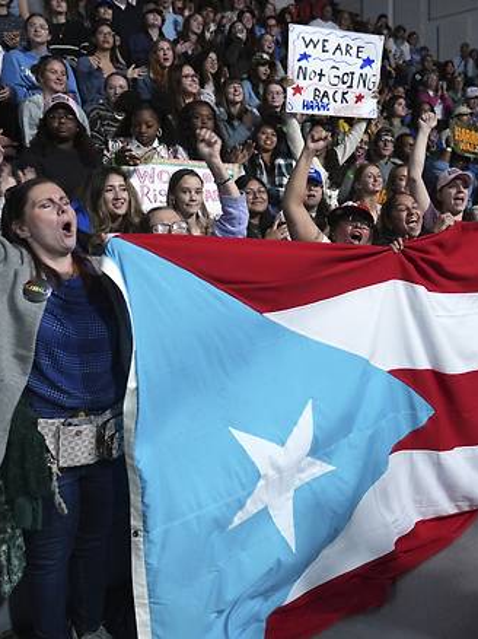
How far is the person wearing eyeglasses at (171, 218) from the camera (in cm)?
269.5
